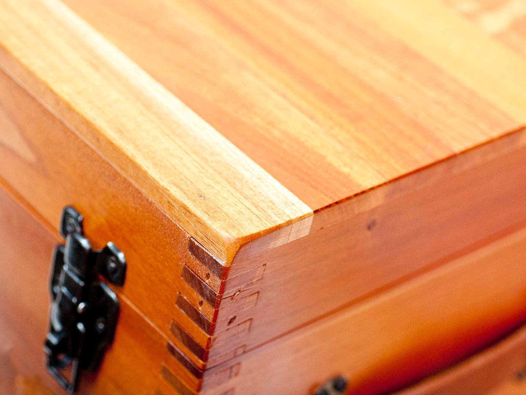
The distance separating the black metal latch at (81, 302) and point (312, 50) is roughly 113 mm.
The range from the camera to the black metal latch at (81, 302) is 404 mm.
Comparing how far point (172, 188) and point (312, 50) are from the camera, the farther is point (312, 50).
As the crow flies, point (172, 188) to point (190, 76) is 55 mm.
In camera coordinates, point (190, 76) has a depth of 400 mm.
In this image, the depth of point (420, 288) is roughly 443 mm.
